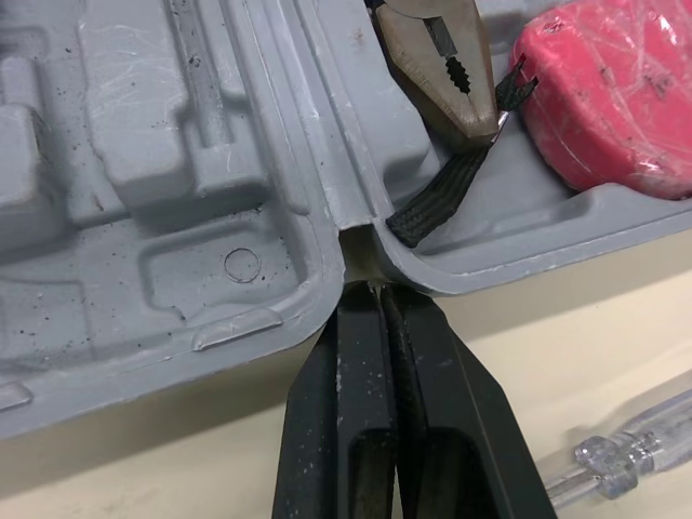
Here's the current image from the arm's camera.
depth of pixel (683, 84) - 10.1 cm.
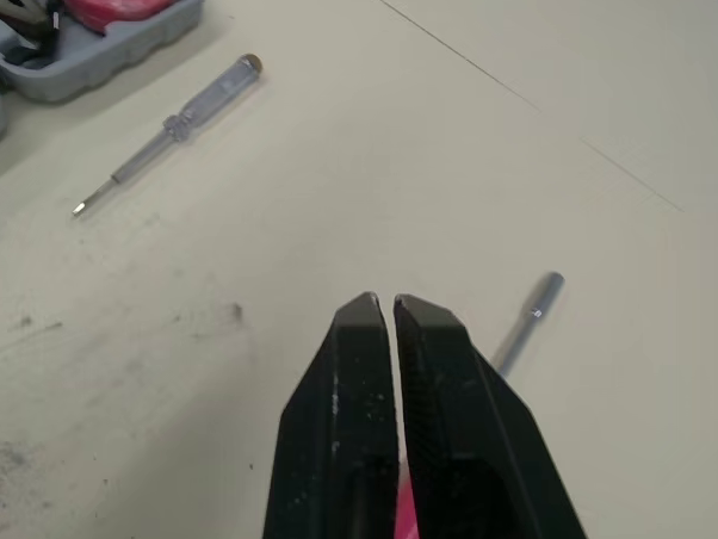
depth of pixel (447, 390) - 6.5 cm.
